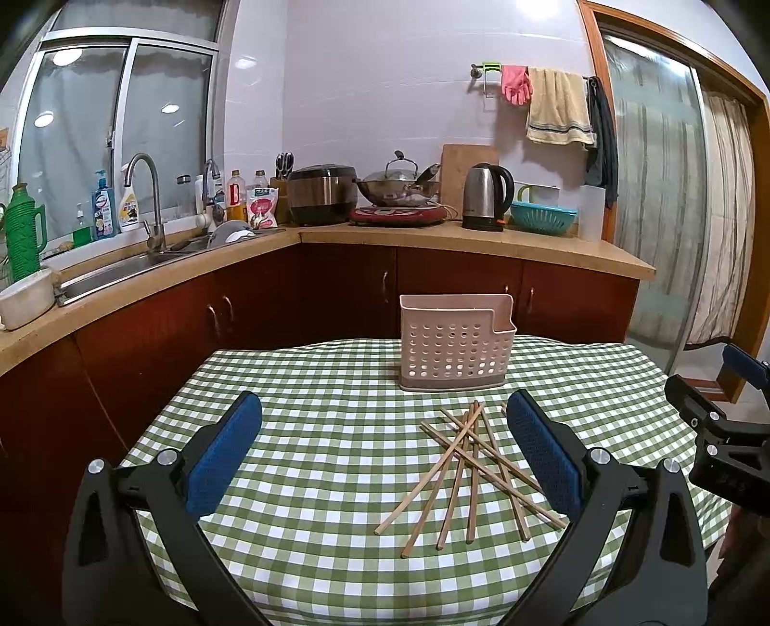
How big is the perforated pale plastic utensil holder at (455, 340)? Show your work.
Real size ≈ 15.6 cm
Edges: (457, 295), (458, 390)
Size in the image = √((458 − 457)² + (390 − 295)²) = 95 px
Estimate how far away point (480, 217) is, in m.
0.919
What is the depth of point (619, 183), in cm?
108.2
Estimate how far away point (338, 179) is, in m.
1.049
